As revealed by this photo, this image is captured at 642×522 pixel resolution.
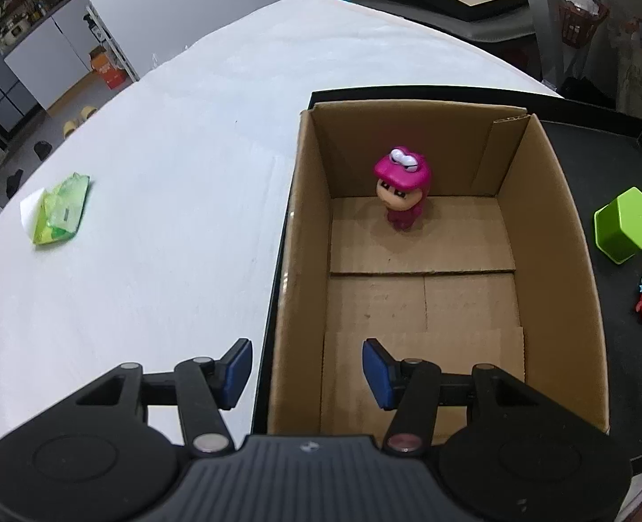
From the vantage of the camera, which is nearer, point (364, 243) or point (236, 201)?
point (364, 243)

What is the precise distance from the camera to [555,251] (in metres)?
0.151

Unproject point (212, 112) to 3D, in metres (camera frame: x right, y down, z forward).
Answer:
(-0.136, -0.189, 0.373)

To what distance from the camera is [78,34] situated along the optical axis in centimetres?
140.7

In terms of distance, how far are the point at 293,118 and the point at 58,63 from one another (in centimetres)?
250.2

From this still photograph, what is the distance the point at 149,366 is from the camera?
9.31 inches

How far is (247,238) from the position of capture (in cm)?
27.1

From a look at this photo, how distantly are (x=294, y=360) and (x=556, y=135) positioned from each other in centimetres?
32.2

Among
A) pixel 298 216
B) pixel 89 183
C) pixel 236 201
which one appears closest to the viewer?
pixel 298 216

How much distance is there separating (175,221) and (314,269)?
0.605 ft

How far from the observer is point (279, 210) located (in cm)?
27.6

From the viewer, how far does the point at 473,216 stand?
0.229 metres

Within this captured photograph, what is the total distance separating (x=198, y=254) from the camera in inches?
10.80

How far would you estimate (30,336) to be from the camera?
0.287 metres

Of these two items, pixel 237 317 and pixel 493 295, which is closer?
pixel 493 295

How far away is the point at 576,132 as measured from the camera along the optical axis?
0.251 meters

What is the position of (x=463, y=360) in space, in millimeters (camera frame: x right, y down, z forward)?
(90, 62, 188)

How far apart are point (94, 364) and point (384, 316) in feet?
0.870

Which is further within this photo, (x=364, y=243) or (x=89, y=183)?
(x=89, y=183)

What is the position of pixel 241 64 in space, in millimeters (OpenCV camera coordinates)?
(-113, -289, 417)

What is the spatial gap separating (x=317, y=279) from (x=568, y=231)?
0.145 meters

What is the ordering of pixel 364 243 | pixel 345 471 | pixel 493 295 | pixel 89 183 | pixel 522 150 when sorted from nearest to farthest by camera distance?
pixel 345 471, pixel 522 150, pixel 493 295, pixel 364 243, pixel 89 183

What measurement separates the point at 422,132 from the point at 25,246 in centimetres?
56.3
